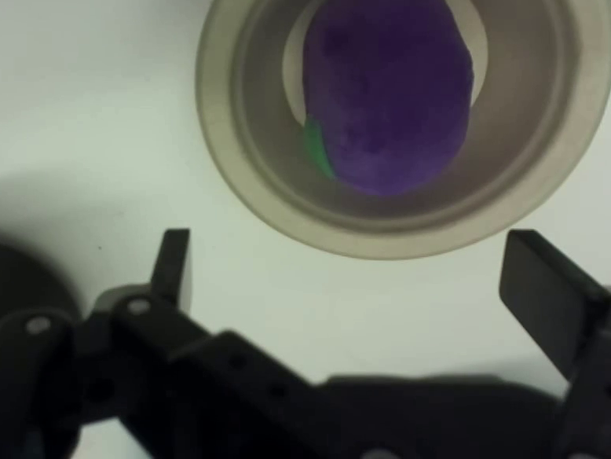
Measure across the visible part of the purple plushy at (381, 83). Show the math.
Real size: about 6.3 cm
Edges: (307, 120), (464, 44)
Size in pixels = sqrt((464 - 307)^2 + (120 - 44)^2) = 174 px
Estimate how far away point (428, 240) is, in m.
0.243
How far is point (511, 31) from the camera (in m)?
0.230
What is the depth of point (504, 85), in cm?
24.3
